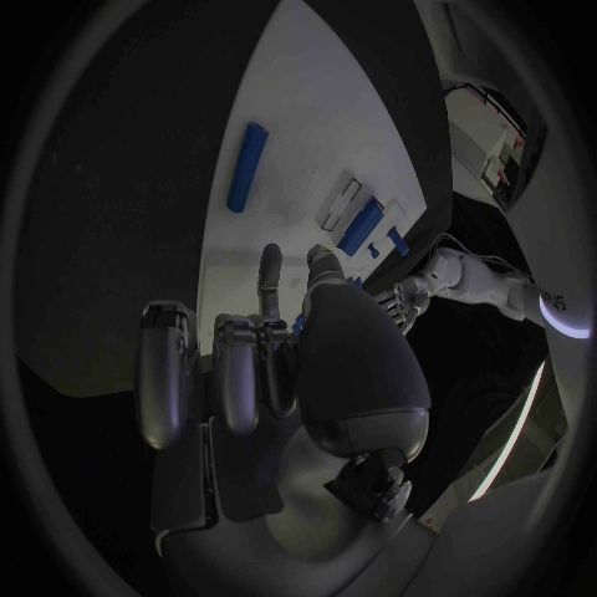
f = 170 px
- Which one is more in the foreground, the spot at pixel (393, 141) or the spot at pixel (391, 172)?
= spot at pixel (393, 141)
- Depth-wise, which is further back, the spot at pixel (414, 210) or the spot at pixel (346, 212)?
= spot at pixel (414, 210)
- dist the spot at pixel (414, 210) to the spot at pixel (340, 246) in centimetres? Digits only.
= 21.0
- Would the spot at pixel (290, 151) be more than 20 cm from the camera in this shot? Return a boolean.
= False
